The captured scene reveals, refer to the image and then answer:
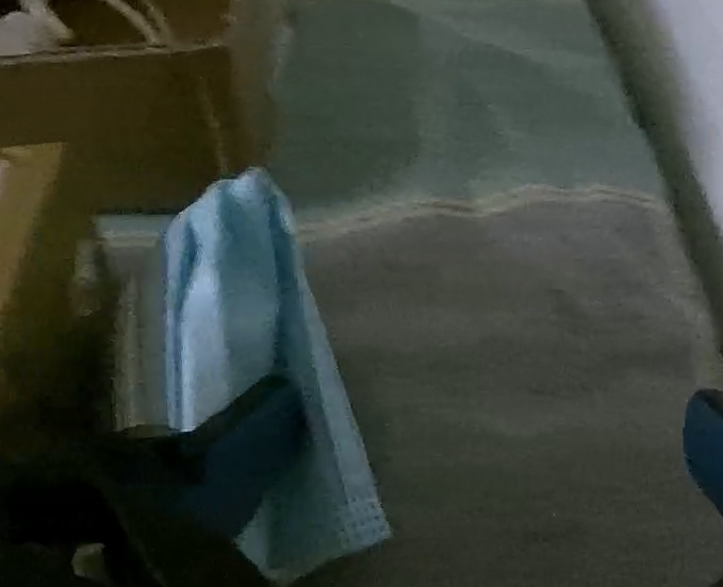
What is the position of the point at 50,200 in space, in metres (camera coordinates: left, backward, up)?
(0.075, -0.179, 0.020)

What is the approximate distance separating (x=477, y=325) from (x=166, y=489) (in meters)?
0.12

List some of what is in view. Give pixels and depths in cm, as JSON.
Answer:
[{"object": "blue face mask", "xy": [249, 324], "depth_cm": 15.6}, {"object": "open cardboard box", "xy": [95, 112], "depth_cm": 21.2}]

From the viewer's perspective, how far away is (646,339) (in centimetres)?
20.4

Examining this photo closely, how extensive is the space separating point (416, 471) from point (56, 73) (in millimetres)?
139

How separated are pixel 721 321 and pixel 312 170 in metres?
0.14

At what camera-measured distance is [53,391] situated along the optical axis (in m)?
0.18

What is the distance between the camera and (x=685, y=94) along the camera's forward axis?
26.6cm

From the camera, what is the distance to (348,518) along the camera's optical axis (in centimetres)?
14.1

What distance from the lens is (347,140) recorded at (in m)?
0.26

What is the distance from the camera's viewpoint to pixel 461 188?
0.24 meters

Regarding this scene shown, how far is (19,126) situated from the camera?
0.712 feet

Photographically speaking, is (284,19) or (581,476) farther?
(284,19)

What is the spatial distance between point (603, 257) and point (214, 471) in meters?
0.14

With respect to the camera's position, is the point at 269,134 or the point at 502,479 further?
the point at 269,134

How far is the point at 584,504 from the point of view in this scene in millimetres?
177

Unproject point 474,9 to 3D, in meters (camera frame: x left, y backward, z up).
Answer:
(-0.044, -0.309, 0.116)

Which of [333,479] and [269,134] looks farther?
[269,134]
